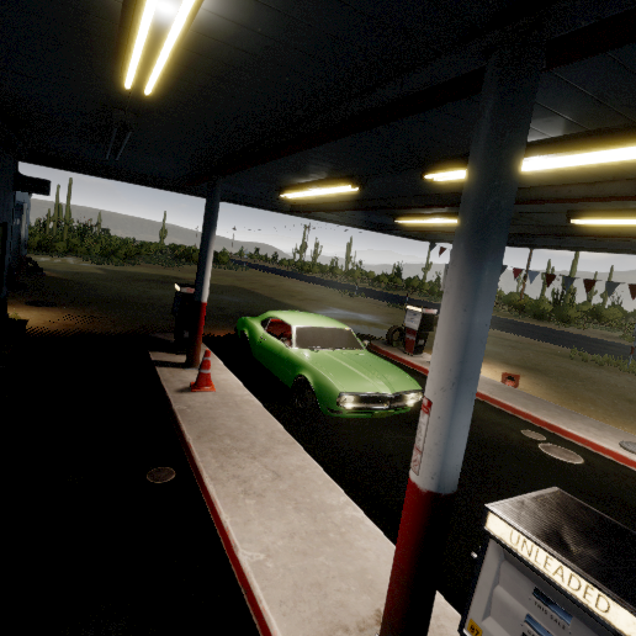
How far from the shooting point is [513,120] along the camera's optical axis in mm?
2106

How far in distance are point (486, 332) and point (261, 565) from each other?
2.72m

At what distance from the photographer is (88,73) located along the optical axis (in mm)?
3632

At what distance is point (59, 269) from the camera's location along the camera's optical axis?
912 inches

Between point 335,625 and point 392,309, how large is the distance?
76.0ft

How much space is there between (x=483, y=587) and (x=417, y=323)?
10.5 m

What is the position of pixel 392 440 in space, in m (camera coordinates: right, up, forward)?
(1.21, -2.01, 6.83)

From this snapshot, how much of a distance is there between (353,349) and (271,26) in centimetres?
649

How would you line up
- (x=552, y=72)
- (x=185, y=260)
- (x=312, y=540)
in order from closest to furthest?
(x=552, y=72) → (x=312, y=540) → (x=185, y=260)

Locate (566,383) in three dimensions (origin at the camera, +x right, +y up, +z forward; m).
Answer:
(7.45, -1.94, 12.69)

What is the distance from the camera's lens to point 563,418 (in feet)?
29.5

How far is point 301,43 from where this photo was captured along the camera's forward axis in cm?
266

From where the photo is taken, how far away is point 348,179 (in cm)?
681

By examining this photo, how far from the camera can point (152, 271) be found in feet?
102

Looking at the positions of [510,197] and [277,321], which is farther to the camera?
[277,321]

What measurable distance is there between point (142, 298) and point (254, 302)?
5816 mm

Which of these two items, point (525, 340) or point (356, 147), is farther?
point (525, 340)

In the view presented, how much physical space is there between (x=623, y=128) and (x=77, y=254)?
44146 mm

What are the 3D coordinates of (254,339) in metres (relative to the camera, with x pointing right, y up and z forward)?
(-1.46, -0.47, 8.90)

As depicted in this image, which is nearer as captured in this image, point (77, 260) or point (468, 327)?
point (468, 327)

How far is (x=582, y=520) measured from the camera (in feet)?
7.07

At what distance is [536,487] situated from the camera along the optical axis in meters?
6.17

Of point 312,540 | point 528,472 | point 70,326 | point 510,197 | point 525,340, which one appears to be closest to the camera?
point 510,197
